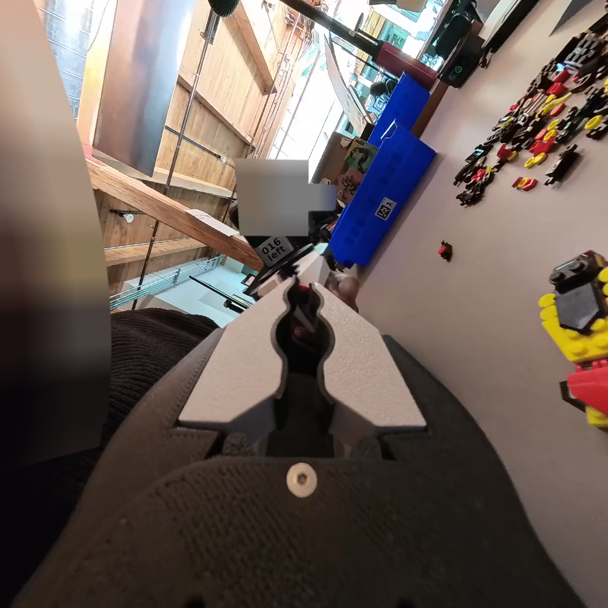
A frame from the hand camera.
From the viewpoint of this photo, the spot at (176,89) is one hundred thirty-five inches away.
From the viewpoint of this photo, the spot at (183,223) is eighty-two inches away.
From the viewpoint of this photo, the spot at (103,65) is seventy-seven inches away.
